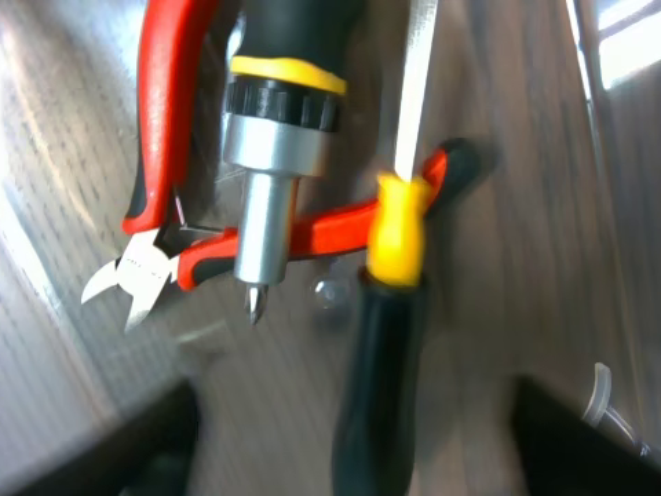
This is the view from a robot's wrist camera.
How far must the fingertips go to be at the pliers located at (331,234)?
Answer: Roughly 41 millimeters.
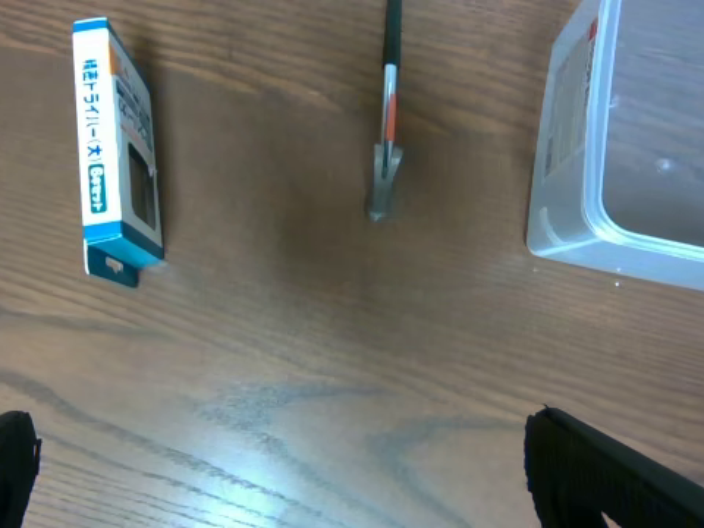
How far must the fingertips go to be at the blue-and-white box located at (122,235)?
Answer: Roughly 184 millimeters.
